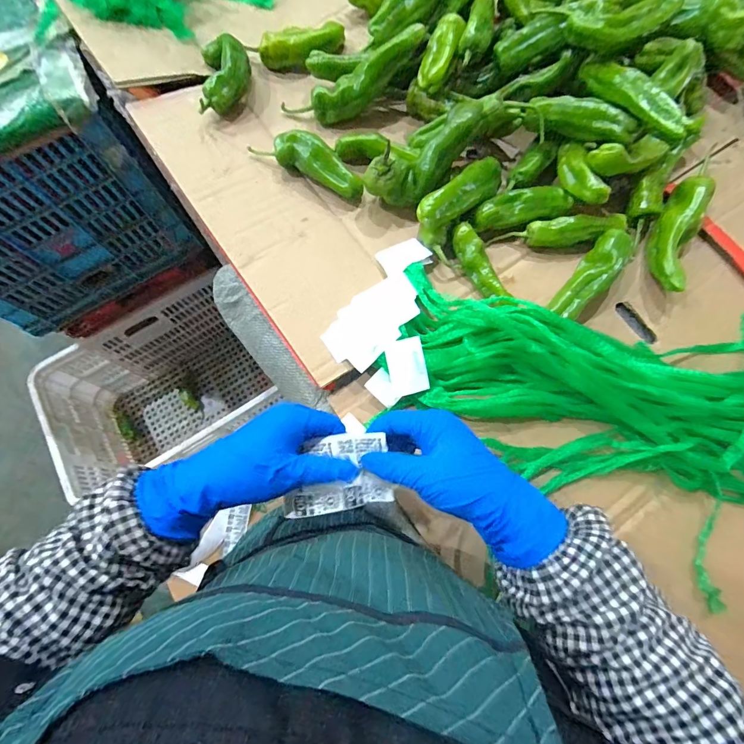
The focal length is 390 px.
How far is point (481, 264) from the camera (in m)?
0.467
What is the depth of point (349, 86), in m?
0.502
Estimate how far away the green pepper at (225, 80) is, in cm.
55.0
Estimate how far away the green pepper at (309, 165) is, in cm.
51.1
